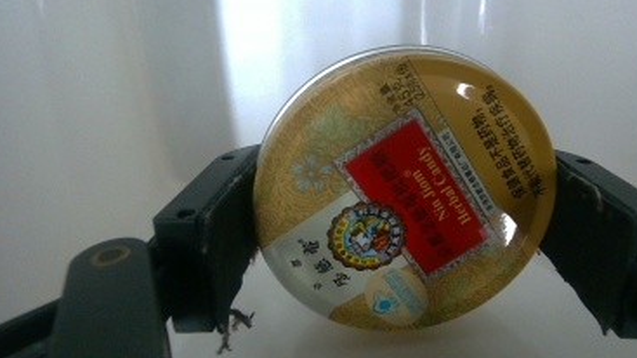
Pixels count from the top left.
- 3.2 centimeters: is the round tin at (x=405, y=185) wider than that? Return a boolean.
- true
